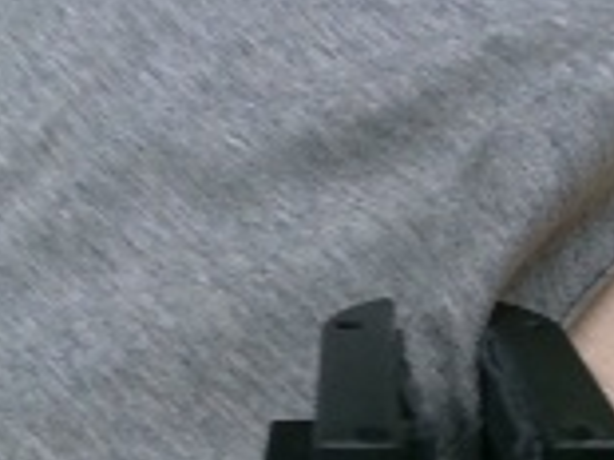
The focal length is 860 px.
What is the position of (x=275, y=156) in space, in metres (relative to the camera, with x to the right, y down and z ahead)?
(-0.004, -0.010, 0.118)

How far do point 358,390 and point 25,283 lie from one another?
0.053 metres

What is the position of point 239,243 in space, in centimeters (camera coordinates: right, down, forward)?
(-0.8, 0.2, 10.9)

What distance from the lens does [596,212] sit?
104 millimetres

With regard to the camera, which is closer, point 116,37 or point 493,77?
point 493,77

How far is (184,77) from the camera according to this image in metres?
0.131

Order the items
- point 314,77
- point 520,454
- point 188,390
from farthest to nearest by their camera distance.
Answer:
point 314,77
point 188,390
point 520,454

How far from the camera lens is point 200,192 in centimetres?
11.6

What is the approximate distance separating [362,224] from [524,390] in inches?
1.38

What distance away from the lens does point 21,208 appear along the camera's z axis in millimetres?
121

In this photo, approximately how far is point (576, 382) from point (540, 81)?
0.048 metres

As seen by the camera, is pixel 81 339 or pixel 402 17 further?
pixel 402 17

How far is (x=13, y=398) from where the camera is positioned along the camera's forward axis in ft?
0.331

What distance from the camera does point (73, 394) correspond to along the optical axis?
100 millimetres

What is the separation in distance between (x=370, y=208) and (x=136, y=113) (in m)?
0.040

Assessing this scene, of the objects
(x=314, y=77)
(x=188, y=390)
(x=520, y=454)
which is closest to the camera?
(x=520, y=454)

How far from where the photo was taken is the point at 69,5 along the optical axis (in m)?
0.146

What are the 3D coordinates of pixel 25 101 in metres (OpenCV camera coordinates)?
(-0.042, -0.019, 0.134)

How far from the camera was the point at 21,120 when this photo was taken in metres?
0.132

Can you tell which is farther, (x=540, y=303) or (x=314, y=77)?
(x=314, y=77)

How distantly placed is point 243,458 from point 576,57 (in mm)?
67

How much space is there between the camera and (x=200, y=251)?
110mm
